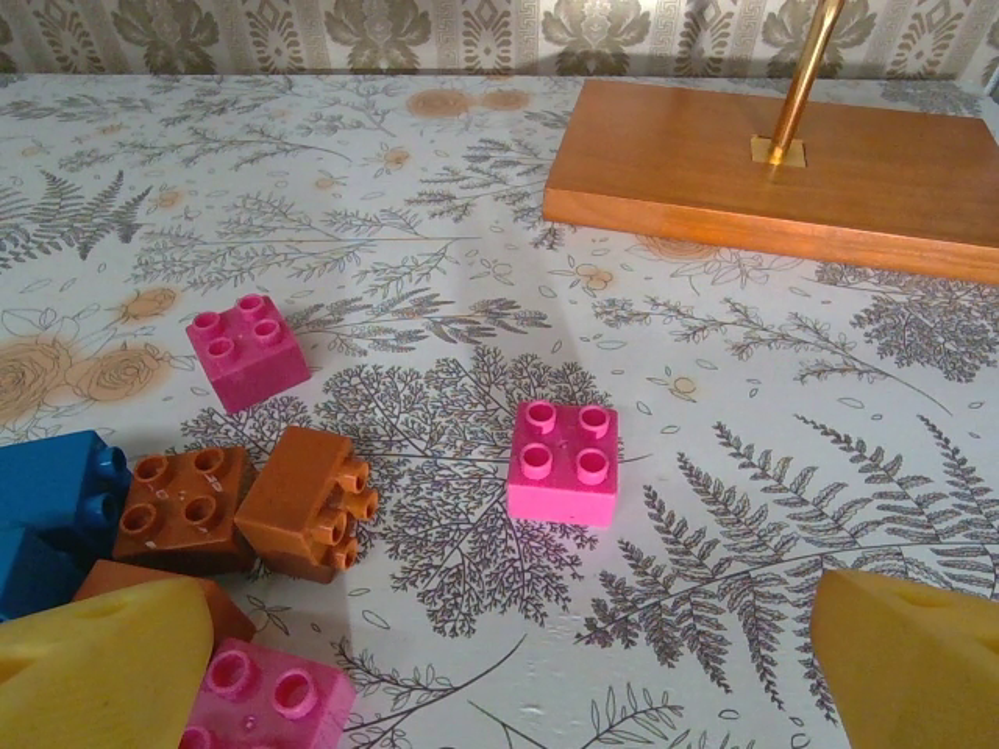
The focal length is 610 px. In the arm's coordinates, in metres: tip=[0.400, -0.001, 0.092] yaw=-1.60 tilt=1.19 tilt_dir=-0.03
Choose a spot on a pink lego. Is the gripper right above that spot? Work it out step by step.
Pink lego: at (564, 453)
Where the gripper would land: (514, 733)
Error right in the picture ≈ 0.017 m
Error up in the picture ≈ 0.069 m
Picture right, in the arm's axes = (cos(yaw), sin(yaw)) = (cos(-1.60), sin(-1.60)) = (-0.029, -1.000)
Picture up, in the arm's axes = (-sin(yaw), cos(yaw)) = (1.000, -0.029)
Move = error right × picture right + error up × picture up = 0.017 × (-0.029, -1.000) + 0.069 × (1.000, -0.029) = (0.069, -0.019) m
Goal = tip + move = (0.400, -0.001) + (0.069, -0.019) = (0.469, -0.020) m
Length of the move = √(0.069² + (-0.019)²) = 0.072 m
Lined up (within 0.02 m)? 0.072 ≥ 0.02, so no
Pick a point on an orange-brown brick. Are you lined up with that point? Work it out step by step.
Orange-brown brick: at (306, 500)
Where the gripper would land: (514, 733)
Error right in the picture ≈ -0.052 m
Error up in the picture ≈ 0.047 m
Picture right, in the arm's axes = (cos(yaw), sin(yaw)) = (cos(-1.60), sin(-1.60)) = (-0.029, -1.000)
Picture up, in the arm's axes = (-sin(yaw), cos(yaw)) = (1.000, -0.029)
Move = error right × picture right + error up × picture up = -0.052 × (-0.029, -1.000) + 0.047 × (1.000, -0.029) = (0.049, 0.051) m
Goal = tip + move = (0.400, -0.001) + (0.049, 0.051) = (0.449, 0.050) m
Length of the move = √(0.049² + 0.051²) = 0.071 m
Lined up (within 0.02 m)? 0.071 ≥ 0.02, so no
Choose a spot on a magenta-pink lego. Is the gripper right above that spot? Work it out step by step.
Magenta-pink lego: at (247, 350)
Where the gripper would land: (514, 733)
Error right in the picture ≈ -0.089 m
Error up in the picture ≈ 0.113 m
Picture right, in the arm's axes = (cos(yaw), sin(yaw)) = (cos(-1.60), sin(-1.60)) = (-0.029, -1.000)
Picture up, in the arm's axes = (-sin(yaw), cos(yaw)) = (1.000, -0.029)
Move = error right × picture right + error up × picture up = -0.089 × (-0.029, -1.000) + 0.113 × (1.000, -0.029) = (0.116, 0.086) m
Goal = tip + move = (0.400, -0.001) + (0.116, 0.086) = (0.516, 0.085) m
Length of the move = √(0.116² + 0.086²) = 0.144 m
Lined up (within 0.02 m)? 0.144 ≥ 0.02, so no
